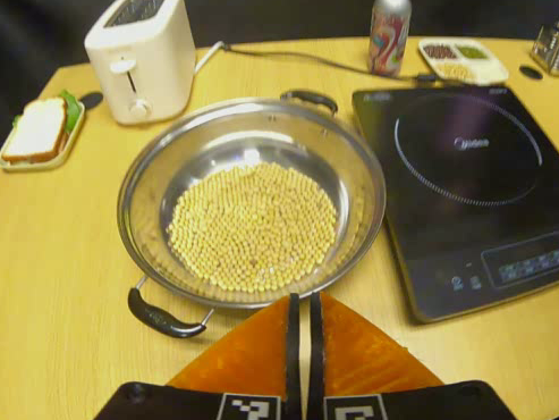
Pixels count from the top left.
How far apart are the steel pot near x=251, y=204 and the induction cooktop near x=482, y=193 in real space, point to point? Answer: 234 mm
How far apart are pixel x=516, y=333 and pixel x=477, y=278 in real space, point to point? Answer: 78 mm
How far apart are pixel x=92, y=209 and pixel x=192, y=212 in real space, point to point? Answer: 132 mm
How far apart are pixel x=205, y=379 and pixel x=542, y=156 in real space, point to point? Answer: 414 mm
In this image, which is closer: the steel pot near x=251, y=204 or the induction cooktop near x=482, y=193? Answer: the induction cooktop
